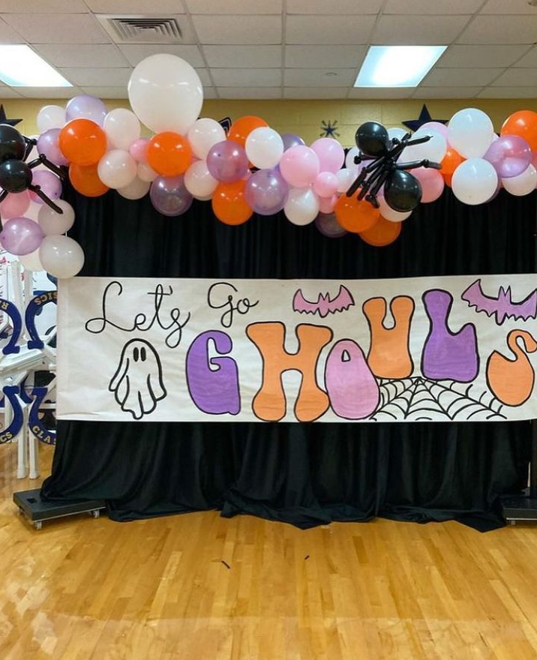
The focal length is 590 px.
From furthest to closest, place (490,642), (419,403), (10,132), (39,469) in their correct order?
1. (39,469)
2. (419,403)
3. (10,132)
4. (490,642)

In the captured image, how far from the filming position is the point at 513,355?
3126 mm

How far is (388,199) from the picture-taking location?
2.57m

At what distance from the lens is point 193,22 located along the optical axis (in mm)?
4052

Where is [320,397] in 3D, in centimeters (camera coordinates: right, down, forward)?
(28, 36, 314)

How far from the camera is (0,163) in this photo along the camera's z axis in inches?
103

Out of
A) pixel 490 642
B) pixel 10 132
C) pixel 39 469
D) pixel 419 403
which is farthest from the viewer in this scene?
pixel 39 469

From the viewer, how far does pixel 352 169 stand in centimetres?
278

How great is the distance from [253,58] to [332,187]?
240 cm

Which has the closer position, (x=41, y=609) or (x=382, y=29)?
(x=41, y=609)

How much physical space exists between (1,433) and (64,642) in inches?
84.1

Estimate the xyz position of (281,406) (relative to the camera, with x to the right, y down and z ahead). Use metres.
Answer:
(0.07, 0.41, 3.14)

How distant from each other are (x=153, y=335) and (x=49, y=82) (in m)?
3.34

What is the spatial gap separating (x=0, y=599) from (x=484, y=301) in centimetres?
264

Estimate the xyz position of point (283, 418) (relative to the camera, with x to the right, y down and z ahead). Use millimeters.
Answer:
(82, 467, 3137)

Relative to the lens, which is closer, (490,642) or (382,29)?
(490,642)

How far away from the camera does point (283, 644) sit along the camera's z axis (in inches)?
83.3

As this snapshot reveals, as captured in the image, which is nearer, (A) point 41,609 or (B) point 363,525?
(A) point 41,609

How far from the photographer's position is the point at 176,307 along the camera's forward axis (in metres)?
3.13

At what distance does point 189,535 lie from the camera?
3007mm

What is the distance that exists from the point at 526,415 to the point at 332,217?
57.5 inches

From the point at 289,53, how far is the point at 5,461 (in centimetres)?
369

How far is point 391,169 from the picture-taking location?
2535mm
